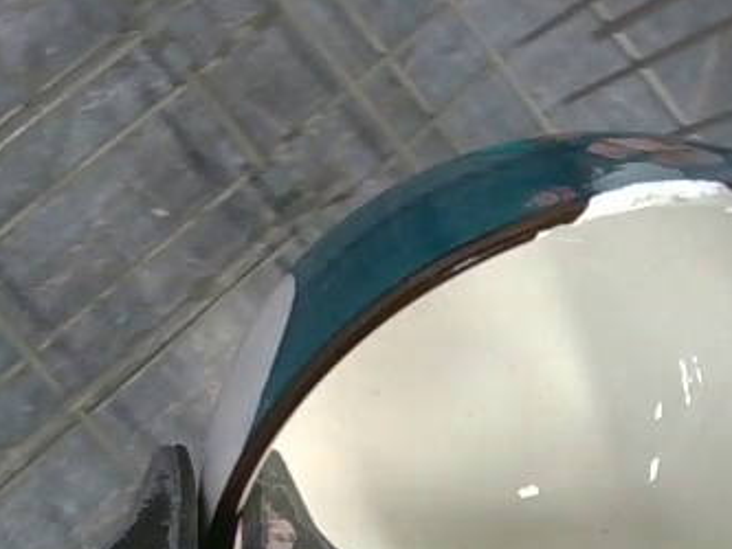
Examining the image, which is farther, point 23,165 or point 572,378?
point 23,165

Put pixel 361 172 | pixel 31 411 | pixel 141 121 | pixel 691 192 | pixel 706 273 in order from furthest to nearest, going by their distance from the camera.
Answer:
pixel 361 172
pixel 141 121
pixel 31 411
pixel 706 273
pixel 691 192

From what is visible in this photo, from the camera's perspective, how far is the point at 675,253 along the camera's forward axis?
15.8 cm

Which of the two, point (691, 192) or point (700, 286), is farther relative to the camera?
point (700, 286)

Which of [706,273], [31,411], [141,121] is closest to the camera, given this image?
[706,273]

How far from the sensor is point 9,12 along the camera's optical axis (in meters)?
0.355

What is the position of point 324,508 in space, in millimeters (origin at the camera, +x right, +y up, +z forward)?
(-7, -40, 159)

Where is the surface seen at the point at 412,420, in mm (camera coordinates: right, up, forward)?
(8, -25, 166)

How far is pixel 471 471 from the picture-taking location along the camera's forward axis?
0.562ft

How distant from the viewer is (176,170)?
37.5 centimetres

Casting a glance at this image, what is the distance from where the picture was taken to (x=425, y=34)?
0.422 meters

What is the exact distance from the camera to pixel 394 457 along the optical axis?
166 mm

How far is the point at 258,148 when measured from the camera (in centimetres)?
38.9

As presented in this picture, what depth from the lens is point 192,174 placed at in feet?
1.238

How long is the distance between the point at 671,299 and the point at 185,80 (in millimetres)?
262

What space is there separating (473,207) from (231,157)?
280 mm

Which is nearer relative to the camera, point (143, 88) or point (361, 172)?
point (143, 88)

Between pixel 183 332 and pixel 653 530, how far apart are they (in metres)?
0.235

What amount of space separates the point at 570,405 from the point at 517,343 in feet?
0.050

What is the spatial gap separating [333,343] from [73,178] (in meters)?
0.279

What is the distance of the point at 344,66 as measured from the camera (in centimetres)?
40.6

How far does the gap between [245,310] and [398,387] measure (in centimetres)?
22.5

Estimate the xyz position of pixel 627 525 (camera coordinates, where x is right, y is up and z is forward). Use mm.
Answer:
(46, -45, 173)
